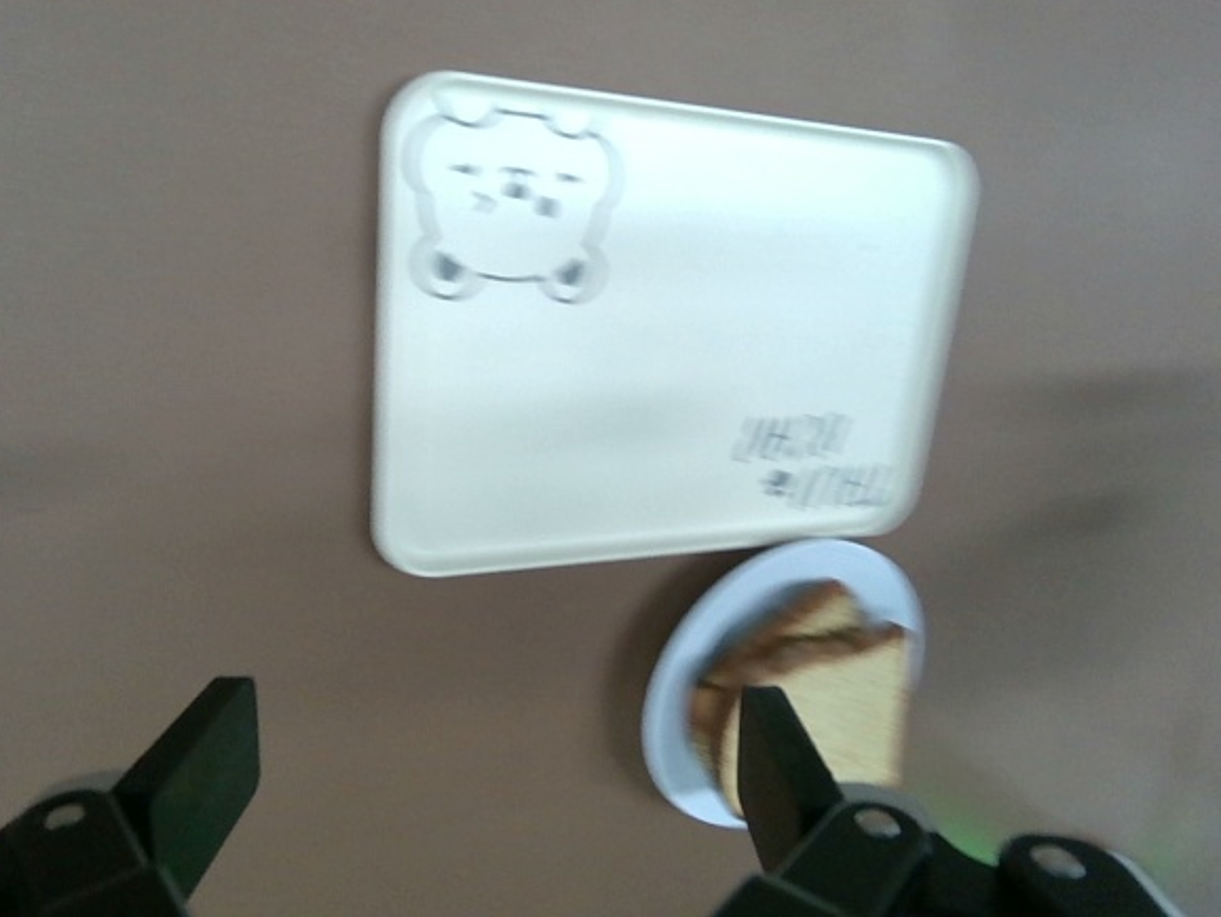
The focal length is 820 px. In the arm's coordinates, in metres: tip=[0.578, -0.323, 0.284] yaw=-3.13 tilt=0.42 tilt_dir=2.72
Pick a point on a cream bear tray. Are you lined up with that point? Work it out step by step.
Cream bear tray: at (664, 324)
Going straight down, the gripper lands at: (322, 411)
Error right in the image ≈ 0.199 m
Error up in the image ≈ 0.031 m
Image right, in the arm's axes = (cos(yaw), sin(yaw)) = (cos(-3.13), sin(-3.13)) = (-1.000, -0.012)
Image up, in the arm's axes = (-sin(yaw), cos(yaw)) = (0.012, -1.000)
Move = error right × image right + error up × image up = 0.199 × (-1.000, -0.012) + 0.031 × (0.012, -1.000) = (-0.199, -0.033) m
Goal = tip + move = (0.578, -0.323) + (-0.199, -0.033) = (0.379, -0.356) m
Length of the move = √((-0.199)² + (-0.033)²) = 0.202 m
Lined up (within 0.02 m)? 0.202 ≥ 0.02, so no
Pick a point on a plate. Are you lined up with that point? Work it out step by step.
Plate: at (763, 584)
Going straight down, the gripper lands at: (322, 411)
Error right in the image ≈ 0.264 m
Error up in the image ≈ -0.140 m
Image right, in the arm's axes = (cos(yaw), sin(yaw)) = (cos(-3.13), sin(-3.13)) = (-1.000, -0.012)
Image up, in the arm's axes = (-sin(yaw), cos(yaw)) = (0.012, -1.000)
Move = error right × image right + error up × image up = 0.264 × (-1.000, -0.012) + (-0.140) × (0.012, -1.000) = (-0.266, 0.137) m
Goal = tip + move = (0.578, -0.323) + (-0.266, 0.137) = (0.312, -0.186) m
Length of the move = √((-0.266)² + 0.137²) = 0.299 m
Lined up (within 0.02 m)? 0.299 ≥ 0.02, so no
